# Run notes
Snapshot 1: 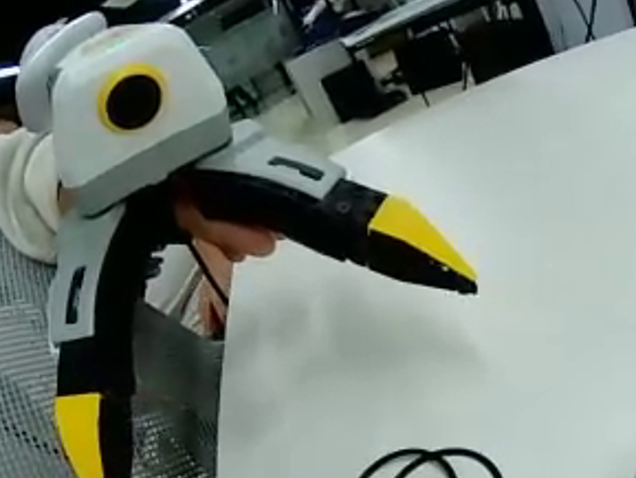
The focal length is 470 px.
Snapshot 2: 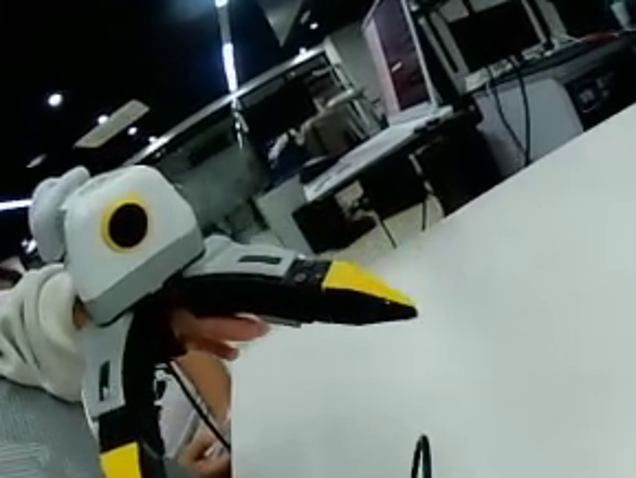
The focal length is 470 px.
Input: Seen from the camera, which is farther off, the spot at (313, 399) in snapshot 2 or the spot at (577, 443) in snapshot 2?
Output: The spot at (313, 399) in snapshot 2.
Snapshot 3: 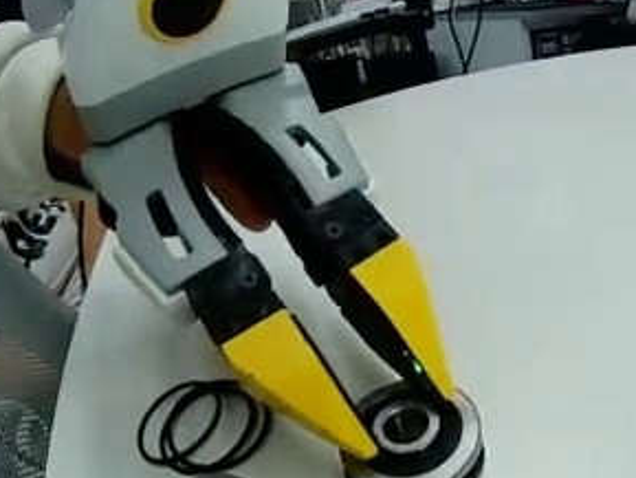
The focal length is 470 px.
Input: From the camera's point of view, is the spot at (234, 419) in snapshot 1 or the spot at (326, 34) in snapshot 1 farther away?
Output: The spot at (326, 34) in snapshot 1.
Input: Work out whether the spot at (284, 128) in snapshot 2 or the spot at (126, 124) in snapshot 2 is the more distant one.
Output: The spot at (126, 124) in snapshot 2.
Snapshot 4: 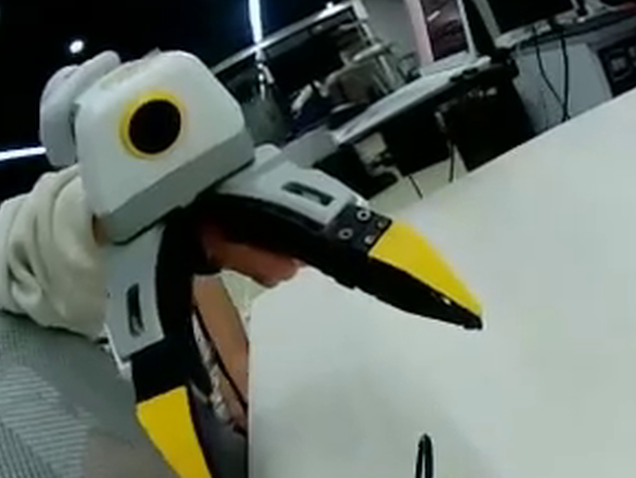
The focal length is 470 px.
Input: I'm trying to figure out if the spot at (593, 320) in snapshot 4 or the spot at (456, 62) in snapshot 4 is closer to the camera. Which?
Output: The spot at (593, 320) in snapshot 4.
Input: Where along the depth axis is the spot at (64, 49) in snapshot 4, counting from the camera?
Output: 126.8 inches.
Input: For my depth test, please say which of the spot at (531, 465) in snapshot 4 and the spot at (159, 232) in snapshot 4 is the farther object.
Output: The spot at (159, 232) in snapshot 4.
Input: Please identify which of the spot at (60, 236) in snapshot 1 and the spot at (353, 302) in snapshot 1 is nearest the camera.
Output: The spot at (60, 236) in snapshot 1.
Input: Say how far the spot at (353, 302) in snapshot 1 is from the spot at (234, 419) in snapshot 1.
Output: 3.6 inches.
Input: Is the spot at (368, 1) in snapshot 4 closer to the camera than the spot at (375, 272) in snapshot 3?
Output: No.
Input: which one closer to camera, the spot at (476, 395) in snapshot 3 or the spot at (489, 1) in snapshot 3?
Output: The spot at (476, 395) in snapshot 3.
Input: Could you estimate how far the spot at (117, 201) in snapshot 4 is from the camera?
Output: 7.1 inches.
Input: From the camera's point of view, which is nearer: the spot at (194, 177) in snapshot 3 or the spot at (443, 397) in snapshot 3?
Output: The spot at (443, 397) in snapshot 3.
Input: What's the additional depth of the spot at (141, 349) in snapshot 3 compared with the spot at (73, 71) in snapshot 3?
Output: 4.5 inches.
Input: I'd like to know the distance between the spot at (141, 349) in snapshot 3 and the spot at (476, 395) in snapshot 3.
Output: 6.9 inches.
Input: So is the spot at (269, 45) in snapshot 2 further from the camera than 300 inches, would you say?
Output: No.
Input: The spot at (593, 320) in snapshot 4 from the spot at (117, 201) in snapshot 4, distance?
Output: 9.4 inches.
